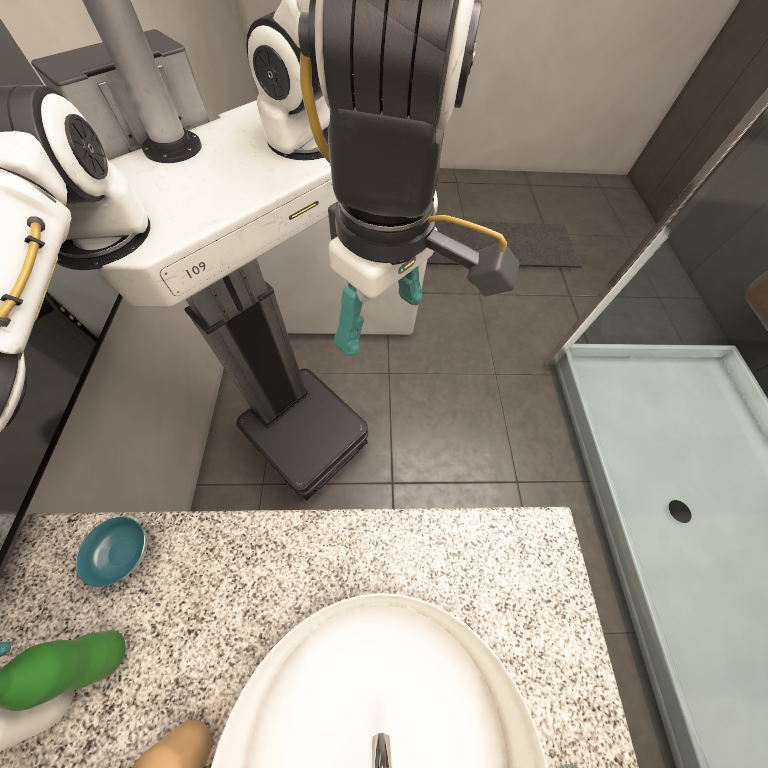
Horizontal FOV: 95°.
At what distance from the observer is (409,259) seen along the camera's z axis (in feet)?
0.812

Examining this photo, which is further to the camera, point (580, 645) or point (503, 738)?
point (580, 645)

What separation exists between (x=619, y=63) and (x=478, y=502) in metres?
3.019

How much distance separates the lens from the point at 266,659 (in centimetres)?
54.5

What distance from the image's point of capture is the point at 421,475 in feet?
5.481

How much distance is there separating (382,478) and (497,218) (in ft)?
7.022

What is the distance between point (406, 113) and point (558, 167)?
3.567m

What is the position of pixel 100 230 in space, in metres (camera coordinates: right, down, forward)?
(-0.365, -0.197, 0.450)

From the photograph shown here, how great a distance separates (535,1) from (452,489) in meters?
2.870

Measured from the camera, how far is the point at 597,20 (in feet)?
7.098

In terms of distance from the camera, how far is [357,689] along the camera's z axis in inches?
24.62

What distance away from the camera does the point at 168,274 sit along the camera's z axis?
47.5 cm

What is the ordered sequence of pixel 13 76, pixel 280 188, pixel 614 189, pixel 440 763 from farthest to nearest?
pixel 614 189 > pixel 13 76 > pixel 440 763 > pixel 280 188

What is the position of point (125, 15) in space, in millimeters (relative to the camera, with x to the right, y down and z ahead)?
(-316, -451, 429)

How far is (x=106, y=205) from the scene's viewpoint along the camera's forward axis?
430 millimetres

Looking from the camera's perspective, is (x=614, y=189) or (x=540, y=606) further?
(x=614, y=189)

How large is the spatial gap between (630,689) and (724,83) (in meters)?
3.371

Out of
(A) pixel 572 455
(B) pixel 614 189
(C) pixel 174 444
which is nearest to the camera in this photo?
(C) pixel 174 444

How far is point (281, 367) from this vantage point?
4.231ft

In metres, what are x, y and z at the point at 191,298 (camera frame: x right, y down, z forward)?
(-0.458, -0.203, 0.832)

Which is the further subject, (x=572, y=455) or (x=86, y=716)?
(x=572, y=455)

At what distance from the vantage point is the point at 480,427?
1.805 m

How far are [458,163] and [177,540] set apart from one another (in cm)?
322.8
